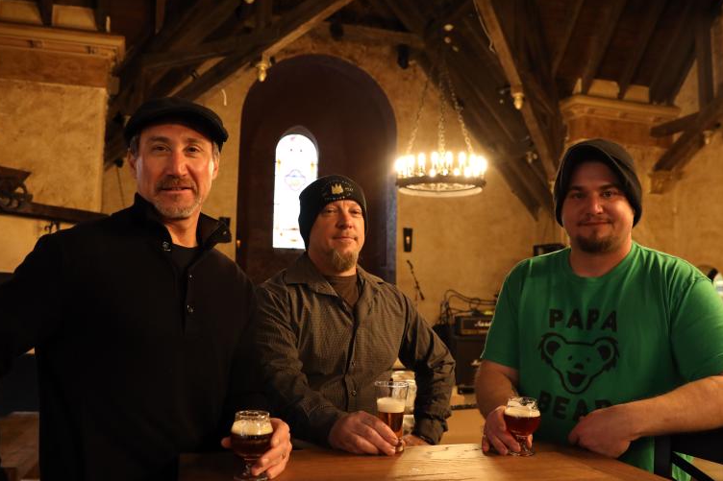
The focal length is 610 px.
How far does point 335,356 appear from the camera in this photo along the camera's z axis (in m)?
2.21

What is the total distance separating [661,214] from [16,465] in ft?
26.0

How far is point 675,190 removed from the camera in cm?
824

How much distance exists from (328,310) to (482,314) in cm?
647

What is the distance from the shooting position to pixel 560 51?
7276 millimetres

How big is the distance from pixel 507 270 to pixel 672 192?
2.50 metres

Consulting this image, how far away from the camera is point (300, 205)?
8.13 ft

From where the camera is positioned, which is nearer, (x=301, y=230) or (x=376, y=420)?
(x=376, y=420)

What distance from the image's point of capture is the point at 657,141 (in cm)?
816

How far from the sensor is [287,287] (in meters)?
2.24

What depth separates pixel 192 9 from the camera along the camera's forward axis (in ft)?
21.8

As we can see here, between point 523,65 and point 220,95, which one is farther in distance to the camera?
point 220,95

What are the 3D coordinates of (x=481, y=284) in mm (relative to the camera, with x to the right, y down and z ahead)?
(1808, 671, 9223)

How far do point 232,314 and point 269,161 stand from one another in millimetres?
9035

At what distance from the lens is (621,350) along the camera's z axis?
5.46 feet

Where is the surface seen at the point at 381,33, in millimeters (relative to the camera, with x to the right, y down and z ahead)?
(280, -2969, 8785)

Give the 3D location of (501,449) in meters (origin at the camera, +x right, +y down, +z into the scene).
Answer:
(0.35, 0.52, 1.51)

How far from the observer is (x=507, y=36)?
618 cm

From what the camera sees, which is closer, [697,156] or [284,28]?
[284,28]

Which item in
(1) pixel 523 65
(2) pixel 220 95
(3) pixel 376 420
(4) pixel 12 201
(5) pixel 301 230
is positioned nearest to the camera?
(3) pixel 376 420

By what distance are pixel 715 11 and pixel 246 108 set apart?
22.3 ft

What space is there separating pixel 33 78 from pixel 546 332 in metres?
6.03

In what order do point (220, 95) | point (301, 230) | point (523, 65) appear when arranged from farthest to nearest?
point (220, 95), point (523, 65), point (301, 230)
